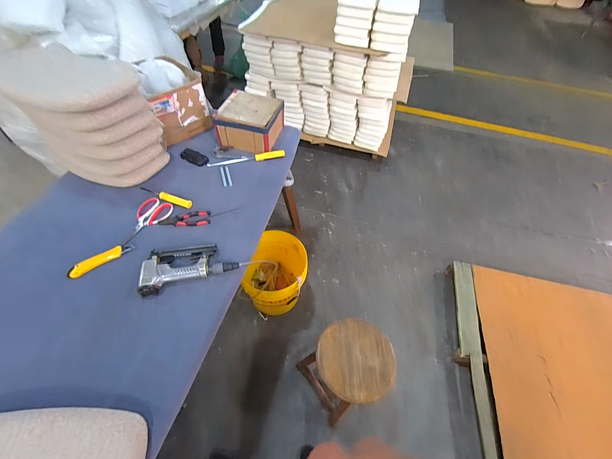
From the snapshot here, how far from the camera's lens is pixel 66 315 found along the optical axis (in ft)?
2.35

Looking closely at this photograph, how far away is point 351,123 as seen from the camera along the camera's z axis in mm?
2069

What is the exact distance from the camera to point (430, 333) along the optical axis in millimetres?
1441

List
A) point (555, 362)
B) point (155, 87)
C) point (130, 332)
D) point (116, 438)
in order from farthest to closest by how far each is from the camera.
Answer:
point (555, 362) → point (155, 87) → point (130, 332) → point (116, 438)

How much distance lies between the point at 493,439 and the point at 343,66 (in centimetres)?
206.4

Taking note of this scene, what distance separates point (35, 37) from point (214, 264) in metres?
1.39

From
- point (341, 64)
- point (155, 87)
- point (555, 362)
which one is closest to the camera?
point (155, 87)

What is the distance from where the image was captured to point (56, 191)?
907mm

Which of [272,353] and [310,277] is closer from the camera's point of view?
[272,353]

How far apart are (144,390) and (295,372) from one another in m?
0.84

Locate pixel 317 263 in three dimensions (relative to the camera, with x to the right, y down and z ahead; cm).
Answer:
(7.0, 20.8, 165.3)

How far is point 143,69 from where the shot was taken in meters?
0.95

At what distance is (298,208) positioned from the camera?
6.191ft

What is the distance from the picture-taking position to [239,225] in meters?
0.87

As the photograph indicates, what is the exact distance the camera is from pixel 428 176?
2244 mm

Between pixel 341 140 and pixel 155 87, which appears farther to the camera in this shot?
pixel 341 140

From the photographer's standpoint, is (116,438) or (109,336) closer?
(116,438)

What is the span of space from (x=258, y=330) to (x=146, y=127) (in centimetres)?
106.3

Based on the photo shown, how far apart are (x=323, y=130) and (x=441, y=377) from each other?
1.85 m

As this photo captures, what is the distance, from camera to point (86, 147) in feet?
2.54

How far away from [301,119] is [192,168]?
1.38m

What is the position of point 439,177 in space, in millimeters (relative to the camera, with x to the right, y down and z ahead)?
(1135, -443, 2264)

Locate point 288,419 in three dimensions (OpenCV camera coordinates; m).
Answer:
(-0.078, 0.859, 1.203)
